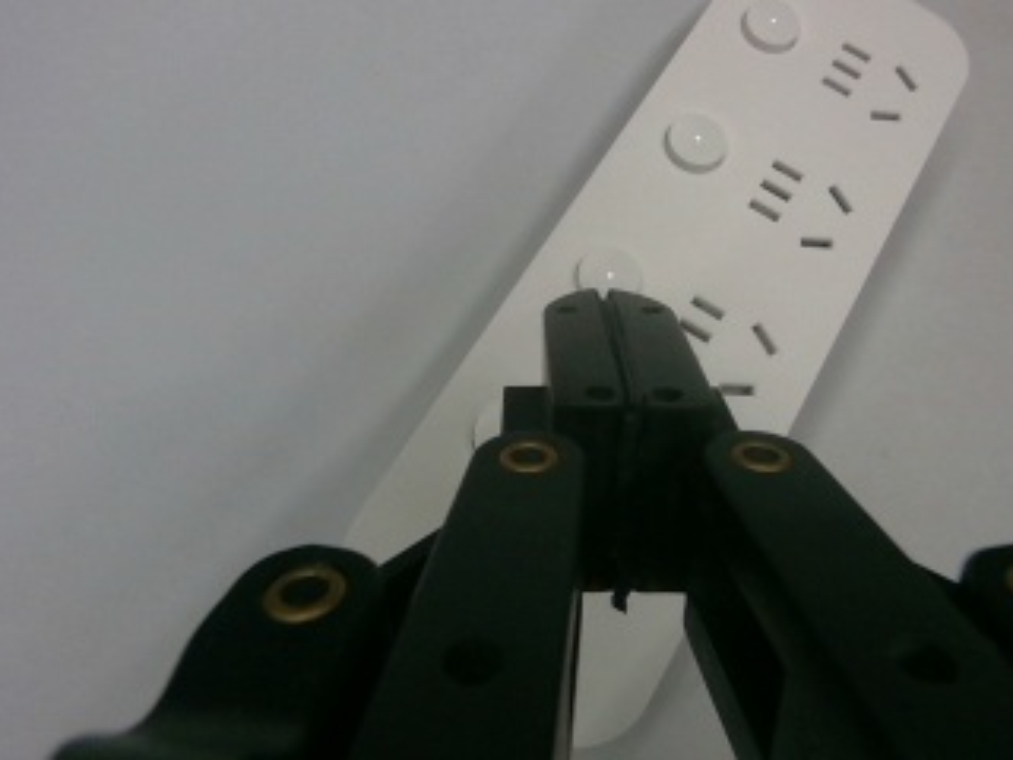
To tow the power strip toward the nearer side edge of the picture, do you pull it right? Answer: yes
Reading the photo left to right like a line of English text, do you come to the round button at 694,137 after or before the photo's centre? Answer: after
